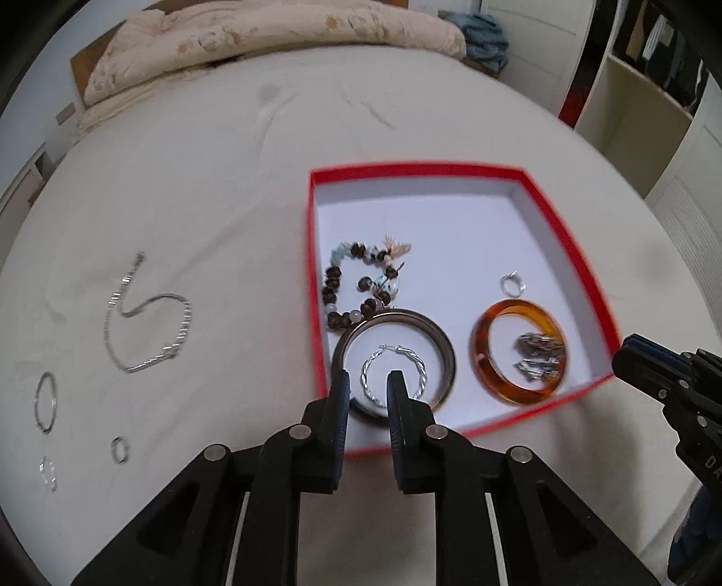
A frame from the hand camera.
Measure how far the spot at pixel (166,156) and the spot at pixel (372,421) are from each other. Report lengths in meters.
0.455 meters
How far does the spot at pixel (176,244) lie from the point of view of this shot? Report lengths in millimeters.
211 millimeters
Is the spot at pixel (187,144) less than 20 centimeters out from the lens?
no
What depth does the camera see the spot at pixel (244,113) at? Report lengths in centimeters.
35.3 centimeters
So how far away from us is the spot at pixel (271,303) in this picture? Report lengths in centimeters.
18.7 centimeters
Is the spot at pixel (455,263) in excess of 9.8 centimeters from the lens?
yes
